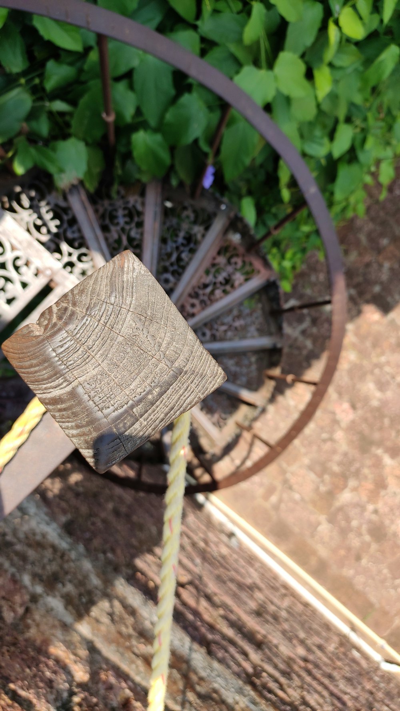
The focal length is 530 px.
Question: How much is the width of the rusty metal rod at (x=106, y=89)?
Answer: approx. 2 centimetres

